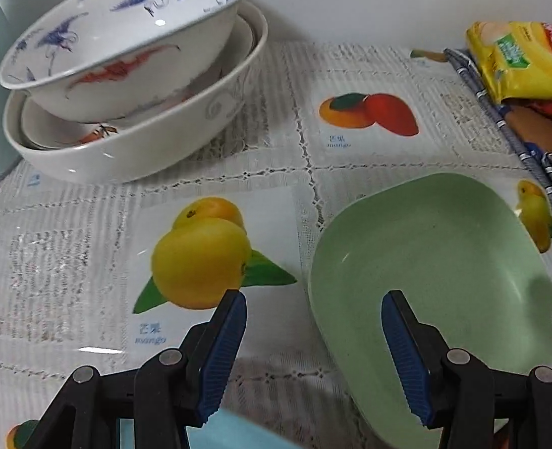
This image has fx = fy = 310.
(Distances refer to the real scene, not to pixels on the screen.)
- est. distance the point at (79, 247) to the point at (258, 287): 12 centimetres
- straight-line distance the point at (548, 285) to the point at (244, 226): 19 centimetres
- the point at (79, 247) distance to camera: 17 centimetres
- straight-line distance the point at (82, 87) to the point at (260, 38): 11 centimetres
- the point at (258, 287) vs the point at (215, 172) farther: The point at (215, 172)
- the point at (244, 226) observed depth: 17 centimetres
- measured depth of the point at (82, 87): 12 centimetres
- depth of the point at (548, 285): 13 centimetres
